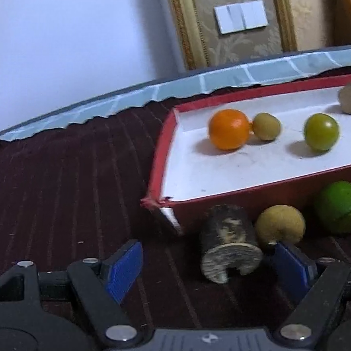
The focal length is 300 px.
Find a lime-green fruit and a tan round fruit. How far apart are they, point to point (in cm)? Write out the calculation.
Lime-green fruit: at (341, 208), depth ≈ 16.5 cm
Tan round fruit: at (280, 225), depth ≈ 17.0 cm
Gap across the image ≈ 3.9 cm
Depth gap = 17.0 - 16.5 = 0.5 cm
Total distance = √(gap across the image² + depth gap²) = √(3.9² + 0.5²) = 3.9 cm
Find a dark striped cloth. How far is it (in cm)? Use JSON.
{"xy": [53, 188], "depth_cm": 31.2}
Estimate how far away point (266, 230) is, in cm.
17.2
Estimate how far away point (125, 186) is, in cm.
28.2
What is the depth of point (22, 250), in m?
0.224
